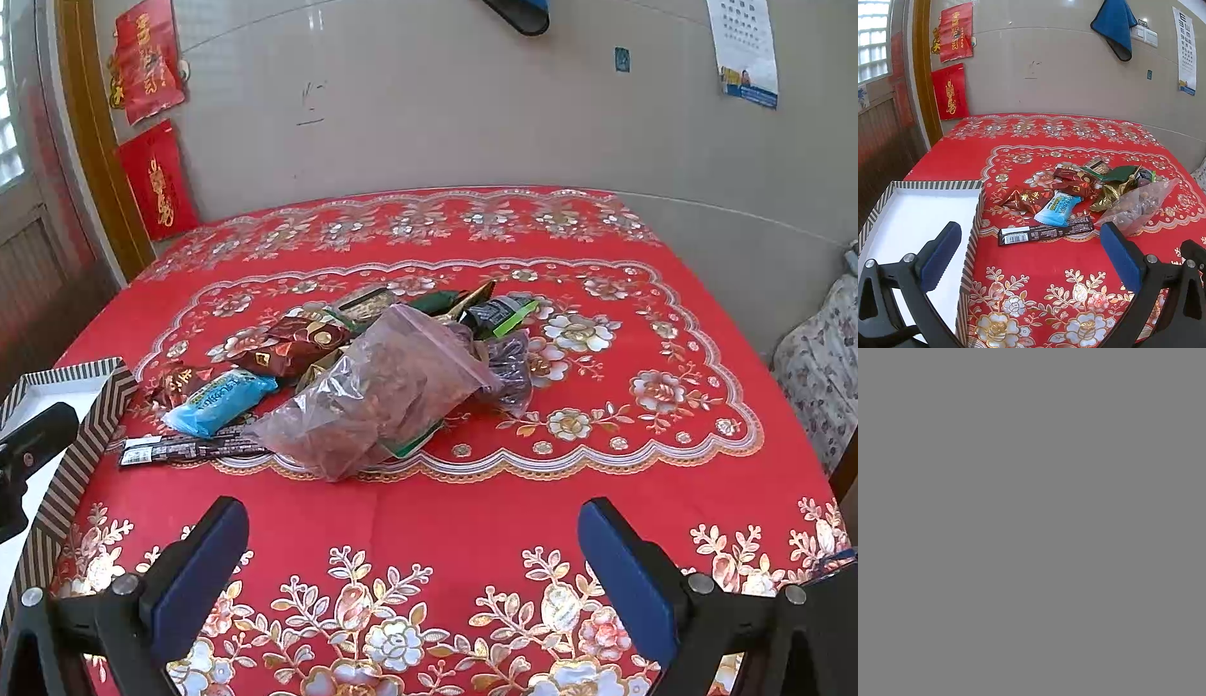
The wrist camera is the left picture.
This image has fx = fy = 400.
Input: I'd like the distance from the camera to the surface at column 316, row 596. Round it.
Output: approx. 0.17m
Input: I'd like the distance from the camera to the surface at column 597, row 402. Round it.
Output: approx. 0.26m
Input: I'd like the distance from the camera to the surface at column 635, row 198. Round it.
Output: approx. 0.65m
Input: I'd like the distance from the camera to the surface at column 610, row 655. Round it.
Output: approx. 0.13m
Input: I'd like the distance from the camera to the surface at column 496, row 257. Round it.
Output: approx. 0.43m
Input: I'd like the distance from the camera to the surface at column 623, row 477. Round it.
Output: approx. 0.21m
